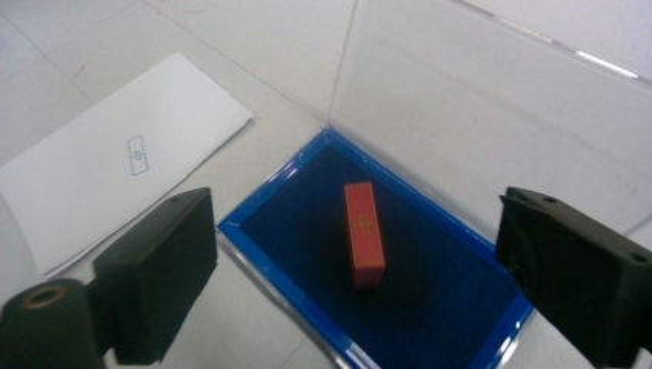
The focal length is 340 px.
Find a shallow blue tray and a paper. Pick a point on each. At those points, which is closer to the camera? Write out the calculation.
Shallow blue tray: at (445, 312), depth ≈ 14.2 cm
Paper: at (85, 180), depth ≈ 20.7 cm
Compare the depths: 14.2 < 20.7
Answer: shallow blue tray
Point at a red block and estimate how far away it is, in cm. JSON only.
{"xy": [368, 257], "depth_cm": 11.1}
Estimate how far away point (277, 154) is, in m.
0.20
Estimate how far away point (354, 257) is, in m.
0.11
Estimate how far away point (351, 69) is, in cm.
23.4
